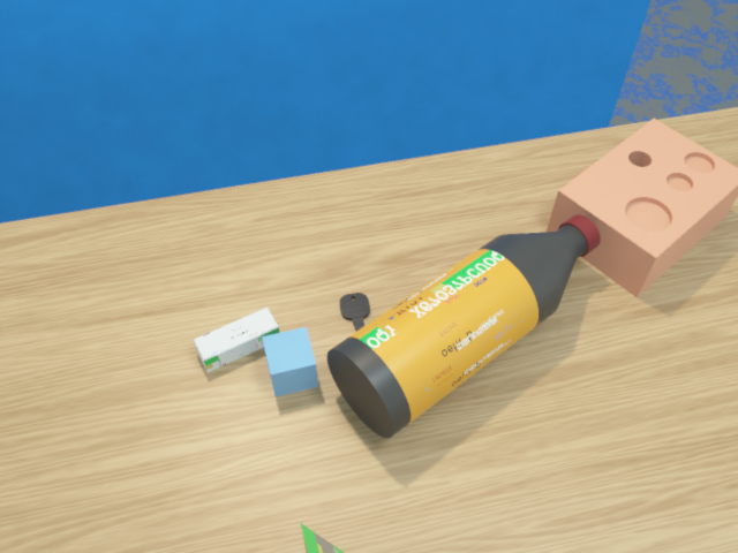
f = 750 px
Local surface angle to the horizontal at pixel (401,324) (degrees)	14
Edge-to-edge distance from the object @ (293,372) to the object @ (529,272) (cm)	0.8
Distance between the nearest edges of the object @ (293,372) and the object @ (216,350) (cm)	1.1
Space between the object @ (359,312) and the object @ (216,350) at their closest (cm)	4.9
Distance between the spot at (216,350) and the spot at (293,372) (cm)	6.2
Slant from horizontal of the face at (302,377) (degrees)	90
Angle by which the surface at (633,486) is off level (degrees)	0
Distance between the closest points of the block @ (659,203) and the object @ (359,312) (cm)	16.3
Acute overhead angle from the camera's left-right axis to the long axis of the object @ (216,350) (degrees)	29
